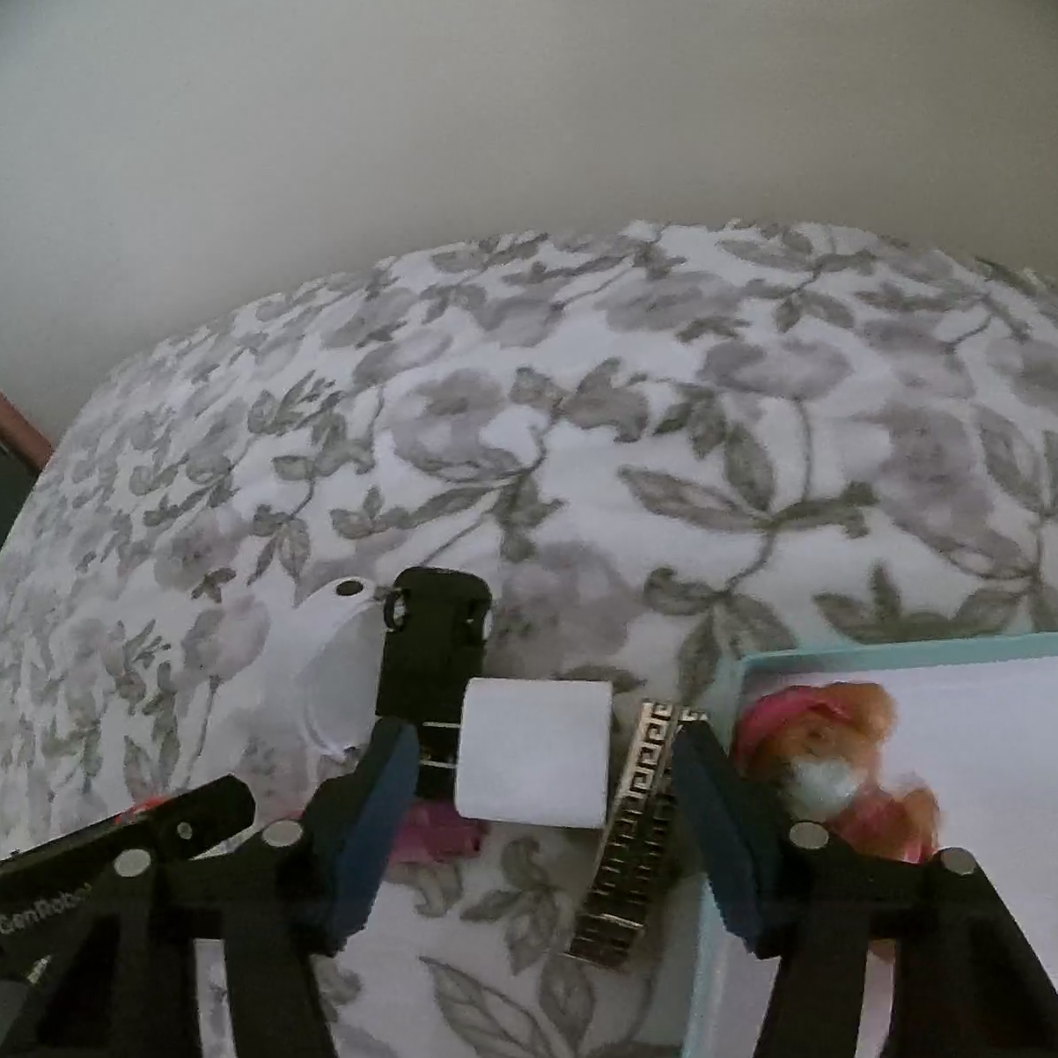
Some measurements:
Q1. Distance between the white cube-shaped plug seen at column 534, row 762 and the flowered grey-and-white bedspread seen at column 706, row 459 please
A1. ~12.9 cm

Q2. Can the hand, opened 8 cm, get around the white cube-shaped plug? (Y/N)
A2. Y

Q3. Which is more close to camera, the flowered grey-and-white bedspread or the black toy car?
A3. The black toy car

